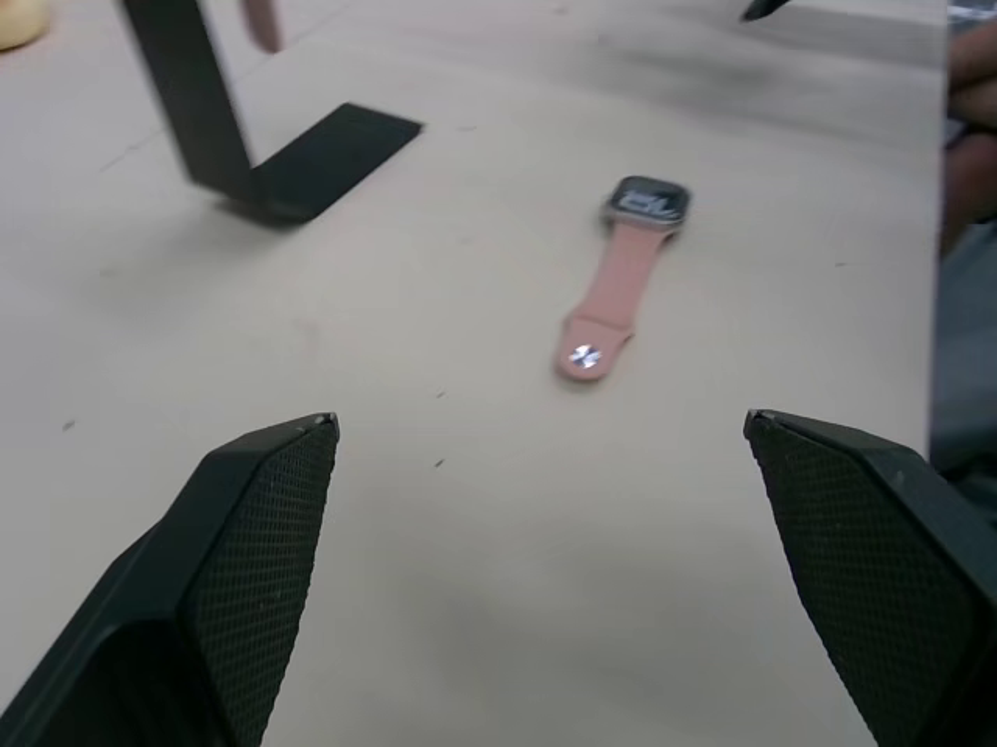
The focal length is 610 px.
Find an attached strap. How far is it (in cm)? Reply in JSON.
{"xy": [611, 301], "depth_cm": 25.1}
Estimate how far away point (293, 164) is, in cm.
32.0
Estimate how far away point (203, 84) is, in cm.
23.5
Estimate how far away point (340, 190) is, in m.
0.305
